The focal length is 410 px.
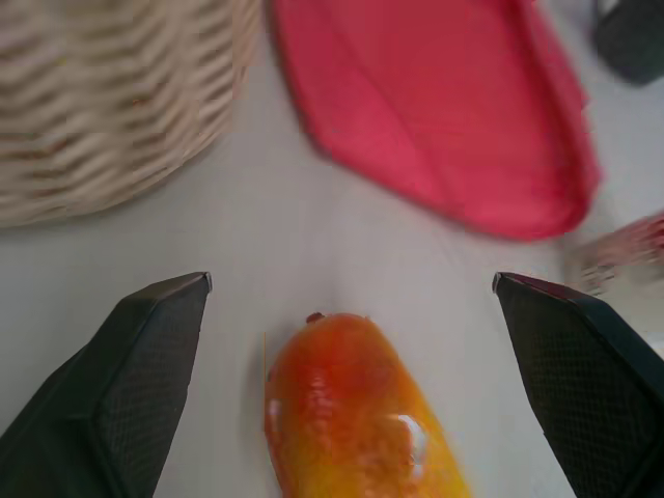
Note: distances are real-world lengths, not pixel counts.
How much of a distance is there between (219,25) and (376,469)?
145 mm

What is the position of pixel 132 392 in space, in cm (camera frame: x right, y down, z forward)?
(-3.0, 2.2, 6.2)

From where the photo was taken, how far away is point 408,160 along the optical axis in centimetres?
23.1

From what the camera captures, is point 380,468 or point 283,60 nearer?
point 380,468

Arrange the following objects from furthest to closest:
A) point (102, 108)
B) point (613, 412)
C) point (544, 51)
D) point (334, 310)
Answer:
point (544, 51) > point (334, 310) > point (102, 108) > point (613, 412)

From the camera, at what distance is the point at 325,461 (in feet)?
0.401

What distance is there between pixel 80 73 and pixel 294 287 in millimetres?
112

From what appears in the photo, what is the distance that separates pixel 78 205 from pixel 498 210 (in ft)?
0.715

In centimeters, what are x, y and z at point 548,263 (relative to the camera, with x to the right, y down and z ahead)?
(13.5, 0.9, 25.0)

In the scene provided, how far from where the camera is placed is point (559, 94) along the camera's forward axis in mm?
315

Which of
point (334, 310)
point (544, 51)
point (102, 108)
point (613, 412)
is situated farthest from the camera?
point (544, 51)

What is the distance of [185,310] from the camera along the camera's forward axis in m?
0.084

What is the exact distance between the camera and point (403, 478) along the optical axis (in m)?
0.122

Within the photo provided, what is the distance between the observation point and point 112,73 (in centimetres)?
10.5

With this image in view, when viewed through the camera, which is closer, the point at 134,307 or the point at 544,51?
the point at 134,307

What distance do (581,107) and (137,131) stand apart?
34.4 cm

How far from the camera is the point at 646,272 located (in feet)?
0.683

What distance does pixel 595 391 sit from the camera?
65 millimetres

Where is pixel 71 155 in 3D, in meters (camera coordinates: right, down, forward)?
(-0.073, -0.027, 0.116)

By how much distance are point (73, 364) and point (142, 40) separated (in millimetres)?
84

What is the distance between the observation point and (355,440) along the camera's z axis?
4.91 inches

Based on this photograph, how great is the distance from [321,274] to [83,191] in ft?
0.329

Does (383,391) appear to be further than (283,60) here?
No
